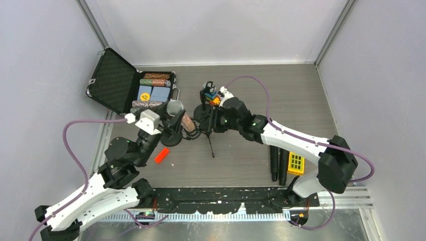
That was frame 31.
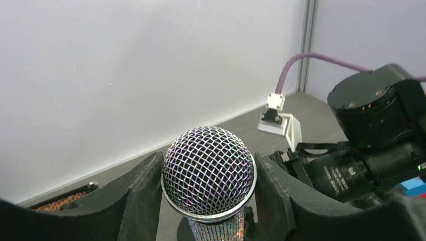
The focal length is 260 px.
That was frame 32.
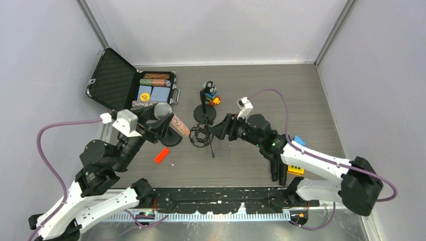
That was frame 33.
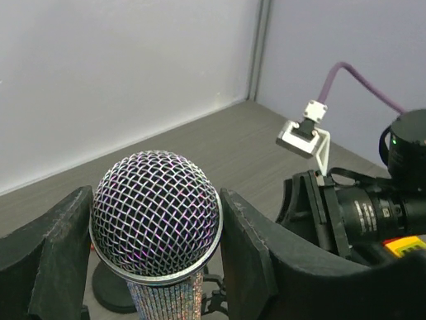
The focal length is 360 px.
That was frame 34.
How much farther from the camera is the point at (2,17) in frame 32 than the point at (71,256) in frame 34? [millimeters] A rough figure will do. 422 mm
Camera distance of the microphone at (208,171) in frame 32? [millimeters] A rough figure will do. 117 mm
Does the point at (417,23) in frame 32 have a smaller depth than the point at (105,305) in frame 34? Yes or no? no
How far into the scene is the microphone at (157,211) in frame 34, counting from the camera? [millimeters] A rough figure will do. 115 mm
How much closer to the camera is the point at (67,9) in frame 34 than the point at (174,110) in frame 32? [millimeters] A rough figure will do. 150 mm
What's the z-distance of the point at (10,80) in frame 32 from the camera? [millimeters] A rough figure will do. 543 mm
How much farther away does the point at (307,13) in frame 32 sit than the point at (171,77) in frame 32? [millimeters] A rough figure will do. 152 mm
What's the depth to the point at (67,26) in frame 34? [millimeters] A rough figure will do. 652 mm
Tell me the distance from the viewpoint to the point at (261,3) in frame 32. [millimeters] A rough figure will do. 786 mm
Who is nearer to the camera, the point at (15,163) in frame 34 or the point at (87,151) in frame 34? the point at (15,163) in frame 34
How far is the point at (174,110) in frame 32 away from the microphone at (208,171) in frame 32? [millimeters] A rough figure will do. 682 mm
